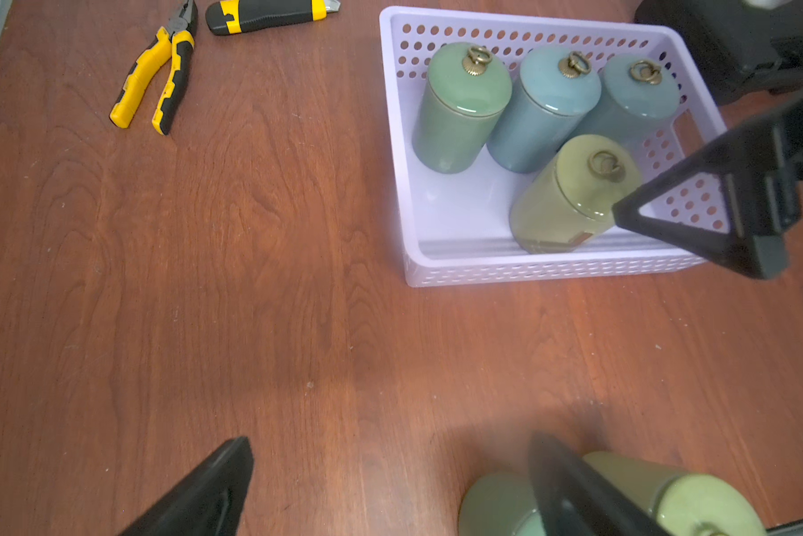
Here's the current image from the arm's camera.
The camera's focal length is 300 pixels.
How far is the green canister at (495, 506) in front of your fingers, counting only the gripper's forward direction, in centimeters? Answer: 5.5 cm.
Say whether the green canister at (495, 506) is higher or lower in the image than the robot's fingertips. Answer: Lower.
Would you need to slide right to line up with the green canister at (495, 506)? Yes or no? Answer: Yes.
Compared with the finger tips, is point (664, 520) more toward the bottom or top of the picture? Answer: Bottom.
